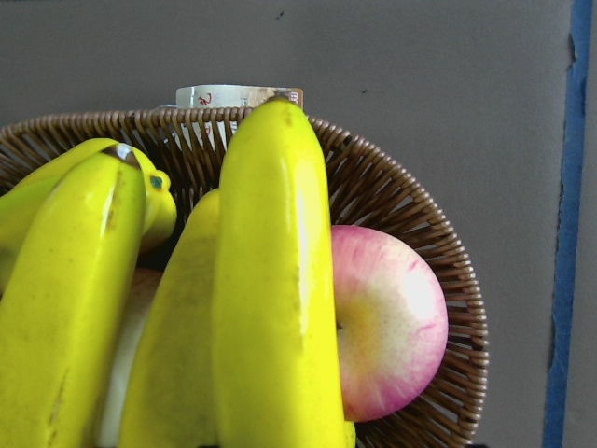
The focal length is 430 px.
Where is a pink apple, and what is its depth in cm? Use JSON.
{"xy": [390, 302], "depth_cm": 15.8}
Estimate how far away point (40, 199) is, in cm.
18.3
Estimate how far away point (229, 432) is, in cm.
13.1
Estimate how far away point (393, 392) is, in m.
0.158
